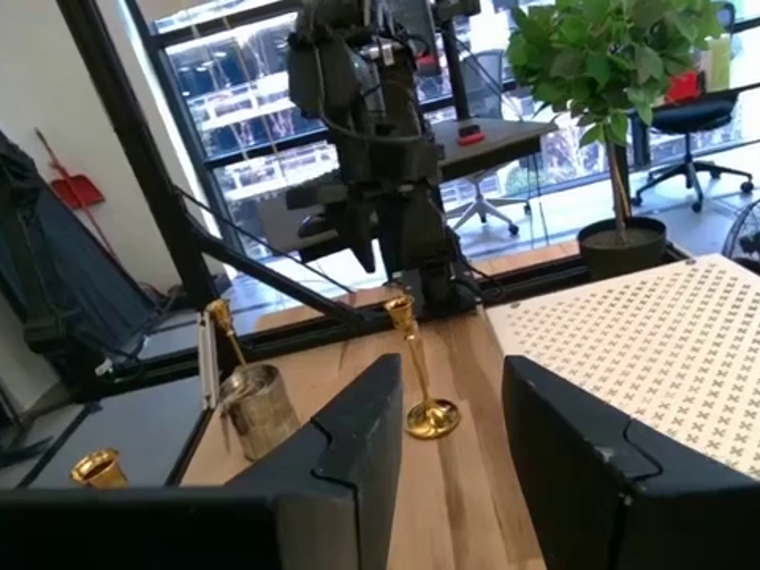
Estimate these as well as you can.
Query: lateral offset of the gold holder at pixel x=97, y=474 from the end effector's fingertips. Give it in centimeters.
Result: left: 22.8 cm
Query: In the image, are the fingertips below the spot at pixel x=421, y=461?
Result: no
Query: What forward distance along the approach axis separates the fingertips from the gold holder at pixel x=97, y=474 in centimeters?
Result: 18.6 cm
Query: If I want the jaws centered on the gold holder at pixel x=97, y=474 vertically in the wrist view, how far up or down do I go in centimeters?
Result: down: 18.8 cm
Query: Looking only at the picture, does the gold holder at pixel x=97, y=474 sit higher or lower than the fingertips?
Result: lower
